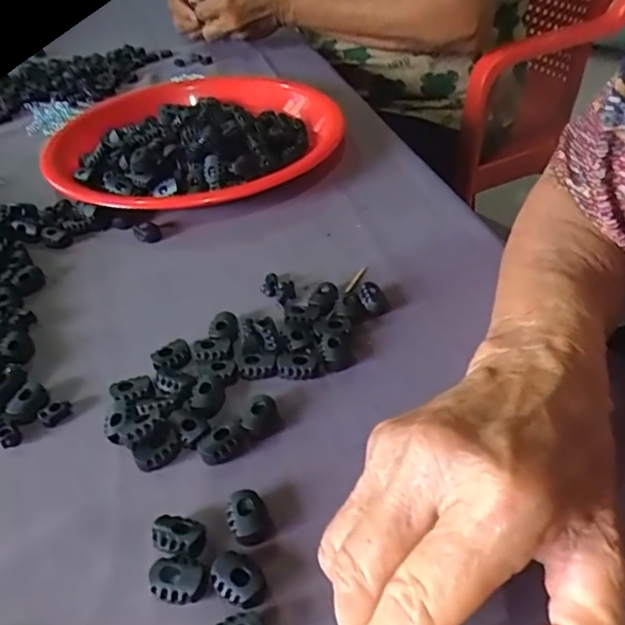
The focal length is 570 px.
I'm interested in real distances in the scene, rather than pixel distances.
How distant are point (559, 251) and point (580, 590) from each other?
0.167 m

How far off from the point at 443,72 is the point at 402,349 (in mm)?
536

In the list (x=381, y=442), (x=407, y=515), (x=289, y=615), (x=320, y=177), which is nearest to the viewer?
(x=407, y=515)

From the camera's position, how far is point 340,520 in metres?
0.190

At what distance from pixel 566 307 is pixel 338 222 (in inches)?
8.49

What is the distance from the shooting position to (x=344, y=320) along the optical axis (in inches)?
13.02

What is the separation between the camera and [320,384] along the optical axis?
30.6cm

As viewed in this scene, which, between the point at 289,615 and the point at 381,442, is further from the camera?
the point at 289,615

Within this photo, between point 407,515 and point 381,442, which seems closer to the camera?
point 407,515

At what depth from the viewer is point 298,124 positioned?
0.534 metres

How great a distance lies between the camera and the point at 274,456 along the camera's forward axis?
10.82 inches

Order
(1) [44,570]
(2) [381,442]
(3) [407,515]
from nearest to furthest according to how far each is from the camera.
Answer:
(3) [407,515] → (2) [381,442] → (1) [44,570]

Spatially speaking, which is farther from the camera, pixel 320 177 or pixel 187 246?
pixel 320 177

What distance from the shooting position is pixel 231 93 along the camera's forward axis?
0.584 meters

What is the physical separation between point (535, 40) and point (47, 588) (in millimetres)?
746

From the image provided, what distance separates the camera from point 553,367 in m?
0.205

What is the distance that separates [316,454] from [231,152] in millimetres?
270

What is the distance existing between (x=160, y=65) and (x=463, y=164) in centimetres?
40.5

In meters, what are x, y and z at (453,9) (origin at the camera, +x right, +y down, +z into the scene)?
(0.155, -0.333, 0.629)

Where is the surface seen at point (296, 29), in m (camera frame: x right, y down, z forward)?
(-0.021, -0.361, 0.729)

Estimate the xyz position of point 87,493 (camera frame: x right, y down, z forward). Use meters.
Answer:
(-0.106, 0.085, 0.269)

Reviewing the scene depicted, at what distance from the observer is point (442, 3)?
2.056 ft

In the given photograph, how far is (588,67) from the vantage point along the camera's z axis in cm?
86.3
